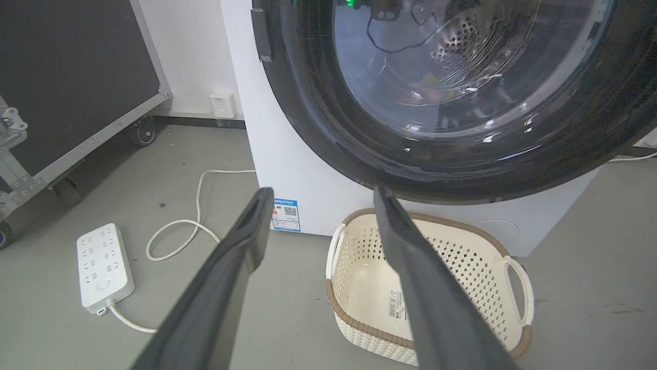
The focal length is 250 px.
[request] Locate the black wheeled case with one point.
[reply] (66, 77)
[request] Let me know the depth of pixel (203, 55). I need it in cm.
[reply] 94.6 centimetres
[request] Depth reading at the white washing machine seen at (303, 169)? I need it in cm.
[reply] 49.2 centimetres
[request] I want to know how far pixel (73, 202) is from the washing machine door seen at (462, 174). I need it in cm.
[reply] 107.9 centimetres
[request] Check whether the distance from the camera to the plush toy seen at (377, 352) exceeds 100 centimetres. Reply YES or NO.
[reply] not visible
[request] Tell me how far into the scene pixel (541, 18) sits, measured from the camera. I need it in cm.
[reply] 29.6 centimetres
